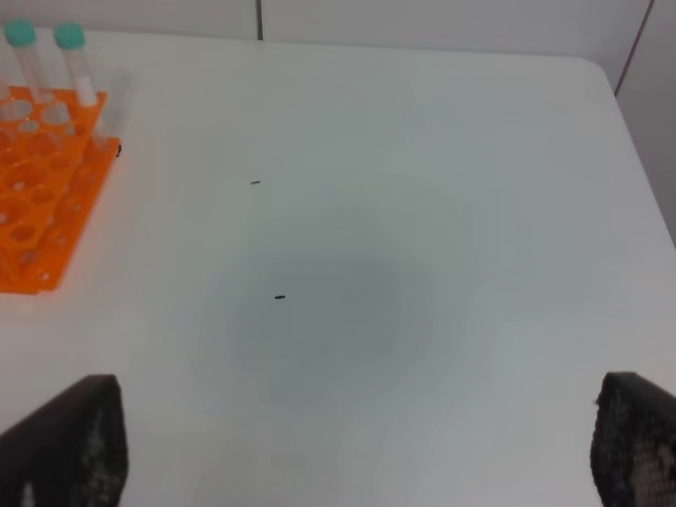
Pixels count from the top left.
How much does the wrist need to advance for the fingertips to be even with the orange test tube rack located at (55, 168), in centimeters? Leave out the unit.
37.9
Tell me the sideways distance I'd have to cover to line up with the orange test tube rack. (in centimeters) Leave out the unit. Use signs: + is right.
-20.4
